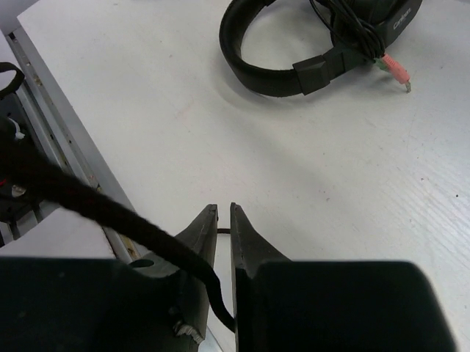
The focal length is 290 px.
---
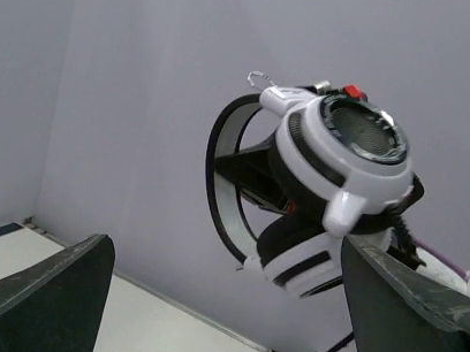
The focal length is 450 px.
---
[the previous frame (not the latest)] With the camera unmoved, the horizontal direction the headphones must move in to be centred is left.
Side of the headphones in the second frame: right.
